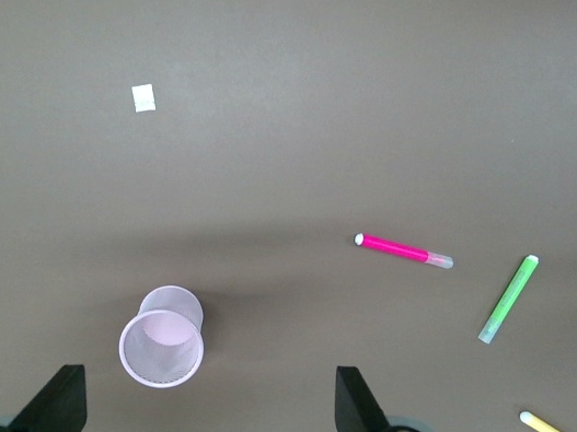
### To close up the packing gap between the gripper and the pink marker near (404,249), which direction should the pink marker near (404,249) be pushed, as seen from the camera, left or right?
left

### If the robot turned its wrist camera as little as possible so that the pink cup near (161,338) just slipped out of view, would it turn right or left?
right

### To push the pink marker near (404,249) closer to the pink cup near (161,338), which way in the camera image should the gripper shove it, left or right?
left

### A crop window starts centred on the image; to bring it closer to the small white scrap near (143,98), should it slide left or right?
left

